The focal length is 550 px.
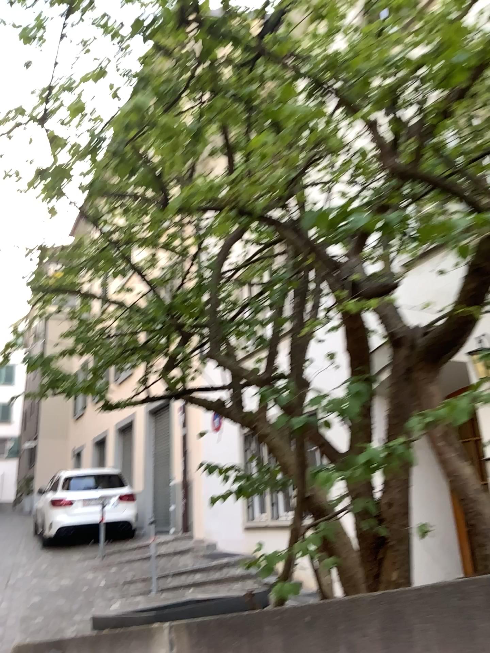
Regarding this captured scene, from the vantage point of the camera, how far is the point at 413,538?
1.58 metres

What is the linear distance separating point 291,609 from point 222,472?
41.3 inches

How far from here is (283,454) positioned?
227cm

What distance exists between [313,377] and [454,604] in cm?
199

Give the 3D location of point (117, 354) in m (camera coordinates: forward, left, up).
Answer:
(2.54, 0.60, -0.14)

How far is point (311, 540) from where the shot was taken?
2.02 metres

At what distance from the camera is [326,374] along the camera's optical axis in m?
3.00

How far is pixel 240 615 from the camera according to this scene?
1.45 meters

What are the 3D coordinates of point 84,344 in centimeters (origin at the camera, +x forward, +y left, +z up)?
(248, 74, -9)

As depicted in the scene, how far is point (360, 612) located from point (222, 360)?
120 centimetres

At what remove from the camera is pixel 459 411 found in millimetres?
1024

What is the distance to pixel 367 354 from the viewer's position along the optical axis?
1759 millimetres

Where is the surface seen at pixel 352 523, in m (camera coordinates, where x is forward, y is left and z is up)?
(1.86, -0.36, -0.67)

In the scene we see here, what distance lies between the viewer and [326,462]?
6.49ft

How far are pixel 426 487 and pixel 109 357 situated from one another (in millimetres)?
1504

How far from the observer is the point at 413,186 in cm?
188
